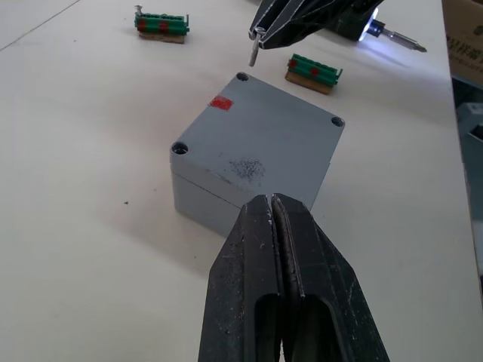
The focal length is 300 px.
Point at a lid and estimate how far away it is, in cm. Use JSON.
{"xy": [259, 139], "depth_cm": 15.4}
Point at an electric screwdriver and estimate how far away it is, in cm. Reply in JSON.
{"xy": [389, 36], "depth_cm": 32.8}
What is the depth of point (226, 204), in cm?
15.2
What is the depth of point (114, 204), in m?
0.183
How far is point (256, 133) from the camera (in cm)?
15.6
